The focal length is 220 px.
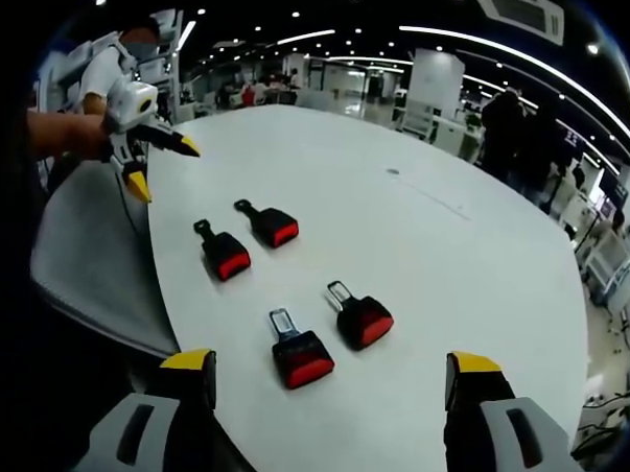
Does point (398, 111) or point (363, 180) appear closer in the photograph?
point (363, 180)

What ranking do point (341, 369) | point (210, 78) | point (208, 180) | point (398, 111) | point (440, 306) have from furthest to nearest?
point (210, 78)
point (398, 111)
point (208, 180)
point (440, 306)
point (341, 369)

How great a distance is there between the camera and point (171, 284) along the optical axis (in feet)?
0.871

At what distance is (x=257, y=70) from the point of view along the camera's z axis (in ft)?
14.407

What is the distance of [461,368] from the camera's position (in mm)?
73

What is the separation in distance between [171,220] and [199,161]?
32.7 centimetres

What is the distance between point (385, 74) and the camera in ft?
13.451

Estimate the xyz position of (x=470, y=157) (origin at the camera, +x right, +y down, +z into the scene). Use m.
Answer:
(1.737, -0.921, 1.941)

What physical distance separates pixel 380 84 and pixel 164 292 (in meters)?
5.795

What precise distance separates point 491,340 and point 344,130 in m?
0.996

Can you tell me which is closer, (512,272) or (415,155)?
(512,272)

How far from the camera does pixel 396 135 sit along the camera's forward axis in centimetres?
100.8

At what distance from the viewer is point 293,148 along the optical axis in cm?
69.5

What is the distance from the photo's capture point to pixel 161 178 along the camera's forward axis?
534mm

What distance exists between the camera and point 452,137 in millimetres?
2012

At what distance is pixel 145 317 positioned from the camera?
0.695 ft

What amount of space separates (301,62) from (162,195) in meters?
5.897

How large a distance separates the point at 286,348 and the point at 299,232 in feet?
0.674

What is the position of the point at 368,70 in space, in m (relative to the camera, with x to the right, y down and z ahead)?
(1.250, -4.099, 4.228)

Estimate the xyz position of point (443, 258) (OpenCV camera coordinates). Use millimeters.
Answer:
(220, 36, 335)

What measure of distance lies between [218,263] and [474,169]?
1.046 meters

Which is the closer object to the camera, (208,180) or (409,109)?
(208,180)

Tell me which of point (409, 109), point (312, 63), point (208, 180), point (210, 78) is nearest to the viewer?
point (208, 180)
